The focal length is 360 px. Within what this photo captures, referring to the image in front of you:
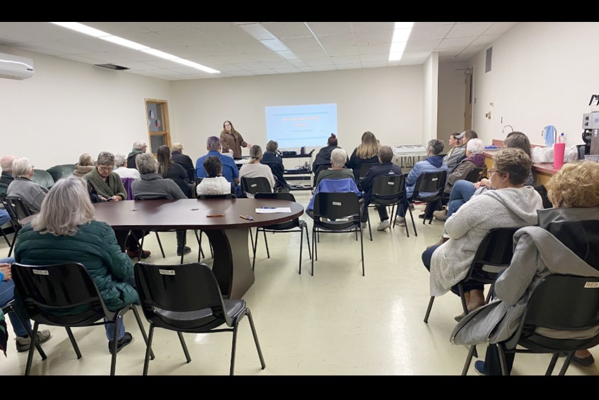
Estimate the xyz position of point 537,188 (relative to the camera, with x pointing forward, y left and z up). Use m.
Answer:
(2.98, -1.93, 0.09)

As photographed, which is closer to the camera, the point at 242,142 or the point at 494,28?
the point at 494,28

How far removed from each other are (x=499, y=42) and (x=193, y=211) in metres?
5.87

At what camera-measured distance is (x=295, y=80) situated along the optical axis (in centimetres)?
935

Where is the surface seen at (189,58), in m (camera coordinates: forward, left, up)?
(6.60, 1.99, 2.58)

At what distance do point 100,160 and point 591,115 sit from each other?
4528mm

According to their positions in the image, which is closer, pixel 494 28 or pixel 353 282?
pixel 353 282

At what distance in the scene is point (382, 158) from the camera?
4422 millimetres

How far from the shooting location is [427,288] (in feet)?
9.79

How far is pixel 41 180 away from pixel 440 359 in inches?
232

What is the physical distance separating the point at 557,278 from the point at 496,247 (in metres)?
0.62

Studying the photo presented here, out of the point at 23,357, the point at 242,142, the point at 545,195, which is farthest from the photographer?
the point at 242,142

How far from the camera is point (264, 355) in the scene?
7.16 feet

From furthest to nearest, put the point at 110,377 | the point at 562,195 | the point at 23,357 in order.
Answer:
the point at 23,357 > the point at 110,377 > the point at 562,195

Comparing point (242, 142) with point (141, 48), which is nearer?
point (141, 48)

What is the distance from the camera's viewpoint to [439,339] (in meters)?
2.30

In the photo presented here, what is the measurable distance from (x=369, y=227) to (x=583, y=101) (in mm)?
2507

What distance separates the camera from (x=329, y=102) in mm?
9343

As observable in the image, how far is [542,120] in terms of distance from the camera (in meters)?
4.62

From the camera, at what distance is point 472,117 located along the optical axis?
26.6 feet

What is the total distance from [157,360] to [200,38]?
442cm

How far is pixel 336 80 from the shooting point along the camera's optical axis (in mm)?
9225

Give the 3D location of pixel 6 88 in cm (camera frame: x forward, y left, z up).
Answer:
(521, 423, 161)
